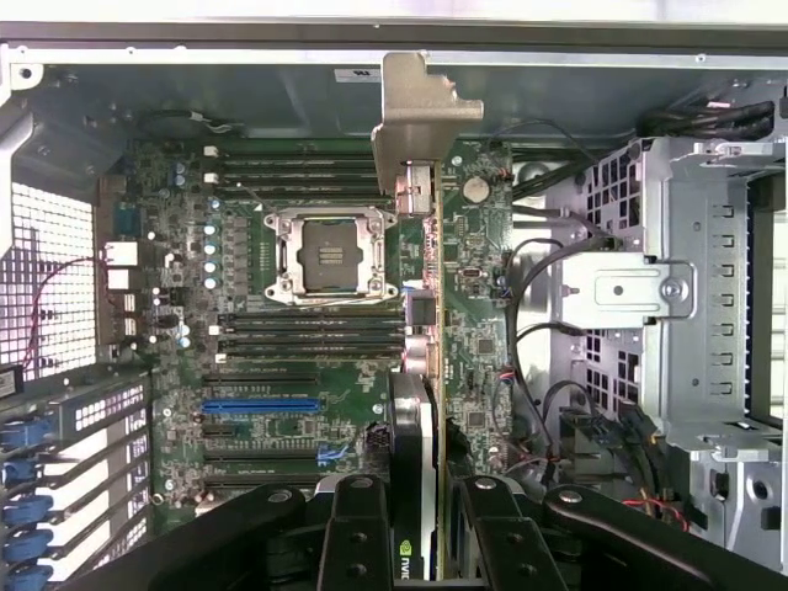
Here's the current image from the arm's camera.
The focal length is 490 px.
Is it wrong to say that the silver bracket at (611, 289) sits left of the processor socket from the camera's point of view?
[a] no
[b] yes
b
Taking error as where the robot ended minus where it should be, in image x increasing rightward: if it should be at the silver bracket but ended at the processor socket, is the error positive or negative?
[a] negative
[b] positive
a
